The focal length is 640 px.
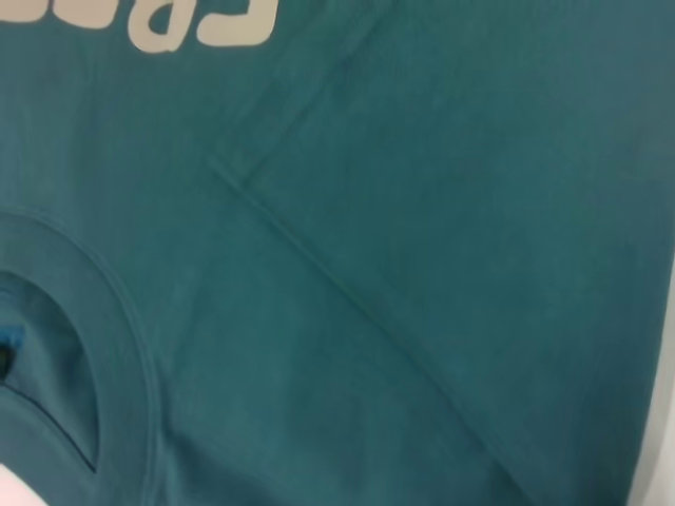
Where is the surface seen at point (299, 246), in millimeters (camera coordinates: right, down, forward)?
(-17, -4, 236)

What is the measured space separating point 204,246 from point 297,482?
95 mm

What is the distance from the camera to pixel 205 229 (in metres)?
0.251

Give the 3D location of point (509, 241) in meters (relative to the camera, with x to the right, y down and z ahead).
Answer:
(0.055, -0.005, 0.211)

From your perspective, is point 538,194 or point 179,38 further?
point 179,38

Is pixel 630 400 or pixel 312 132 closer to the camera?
pixel 630 400

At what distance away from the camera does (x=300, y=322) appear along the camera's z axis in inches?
9.13

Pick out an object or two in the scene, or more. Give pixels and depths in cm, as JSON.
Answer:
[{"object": "cloth", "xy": [442, 211], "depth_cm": 22.0}, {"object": "neckline", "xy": [116, 349], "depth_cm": 25.7}]

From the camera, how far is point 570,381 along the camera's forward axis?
0.651 ft

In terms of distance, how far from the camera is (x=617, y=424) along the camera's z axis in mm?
194

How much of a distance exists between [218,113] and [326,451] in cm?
13.6

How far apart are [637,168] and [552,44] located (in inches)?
1.98

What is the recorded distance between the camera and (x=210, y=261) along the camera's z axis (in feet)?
0.814

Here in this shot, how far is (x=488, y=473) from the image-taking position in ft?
0.667

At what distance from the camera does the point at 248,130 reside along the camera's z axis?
250 millimetres

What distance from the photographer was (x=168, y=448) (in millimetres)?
243

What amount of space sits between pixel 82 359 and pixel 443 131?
16.9 cm

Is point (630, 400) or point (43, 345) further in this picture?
point (43, 345)
